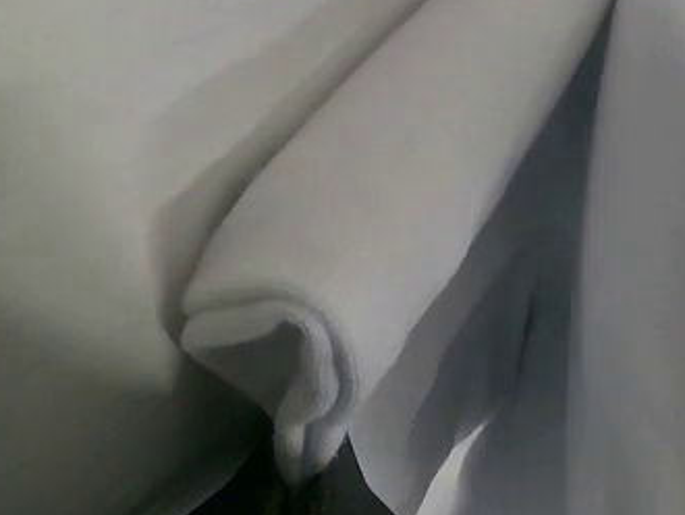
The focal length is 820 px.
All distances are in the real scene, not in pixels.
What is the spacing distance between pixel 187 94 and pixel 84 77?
0.018 metres

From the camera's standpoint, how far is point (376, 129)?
124 mm

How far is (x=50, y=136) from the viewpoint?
0.073 m

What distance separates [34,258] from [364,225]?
49 millimetres

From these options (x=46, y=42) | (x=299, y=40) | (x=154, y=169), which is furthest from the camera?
(x=299, y=40)

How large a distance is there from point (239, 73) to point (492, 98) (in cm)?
6.0

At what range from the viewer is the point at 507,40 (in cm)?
15.3

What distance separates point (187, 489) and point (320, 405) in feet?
0.104

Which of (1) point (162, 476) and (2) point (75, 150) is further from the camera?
(1) point (162, 476)

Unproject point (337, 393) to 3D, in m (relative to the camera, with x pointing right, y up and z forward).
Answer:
(-0.001, -0.019, 0.110)

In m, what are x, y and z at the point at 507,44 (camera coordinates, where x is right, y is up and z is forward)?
(0.030, 0.038, 0.153)

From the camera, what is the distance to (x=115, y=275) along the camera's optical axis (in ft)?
0.290

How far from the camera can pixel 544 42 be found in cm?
16.2

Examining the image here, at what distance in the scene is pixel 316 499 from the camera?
101 mm

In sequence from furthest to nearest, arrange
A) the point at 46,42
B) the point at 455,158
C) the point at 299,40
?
the point at 455,158, the point at 299,40, the point at 46,42

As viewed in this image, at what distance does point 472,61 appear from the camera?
145 millimetres

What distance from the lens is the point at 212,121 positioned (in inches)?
3.84

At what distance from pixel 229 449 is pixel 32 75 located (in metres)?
0.080

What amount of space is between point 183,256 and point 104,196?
1.9 centimetres

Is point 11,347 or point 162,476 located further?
point 162,476

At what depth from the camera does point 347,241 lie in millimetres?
110

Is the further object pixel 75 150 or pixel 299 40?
pixel 299 40

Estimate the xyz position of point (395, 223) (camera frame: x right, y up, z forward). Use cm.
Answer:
(0.8, 0.5, 11.8)
